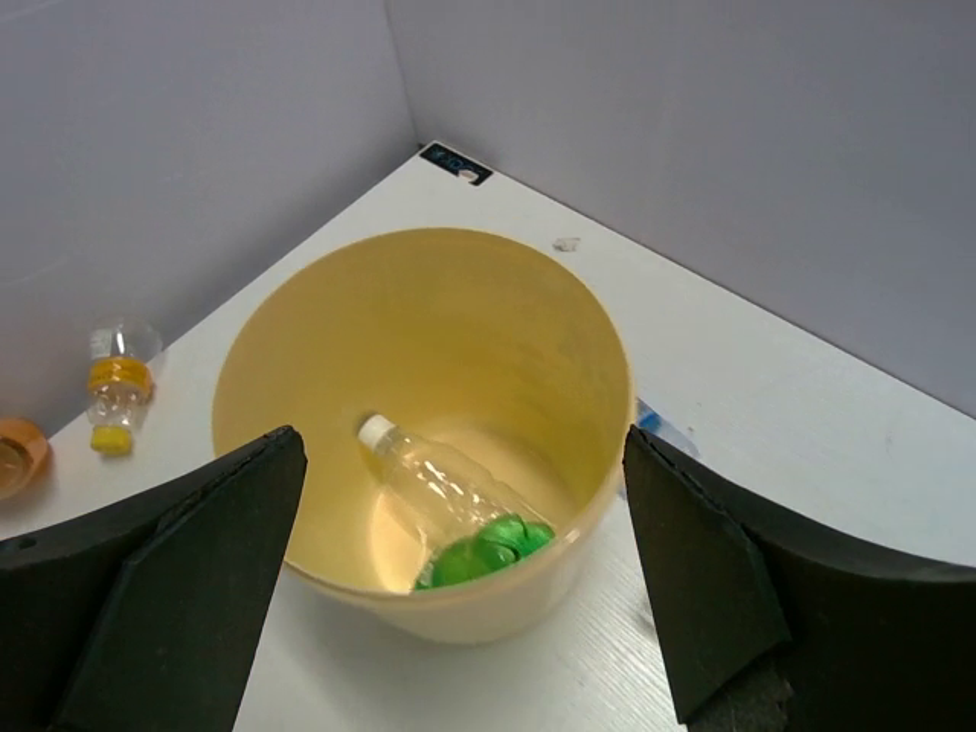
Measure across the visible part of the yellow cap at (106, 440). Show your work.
Physical span ≈ 3.6 cm
Edges: (92, 440), (131, 440)
Apparent span = 131 - 92 = 39 px
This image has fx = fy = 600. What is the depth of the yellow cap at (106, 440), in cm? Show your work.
Depth = focal length · physical span / apparent span = 600 · 3.6 / 39 = 55.4 cm
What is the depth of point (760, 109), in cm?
48.2
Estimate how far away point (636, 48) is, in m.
0.52
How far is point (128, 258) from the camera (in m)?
0.63
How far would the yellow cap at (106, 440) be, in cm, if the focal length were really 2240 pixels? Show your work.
Depth = focal length · physical span / apparent span = 2240 · 3.6 / 39 = 206.8 cm
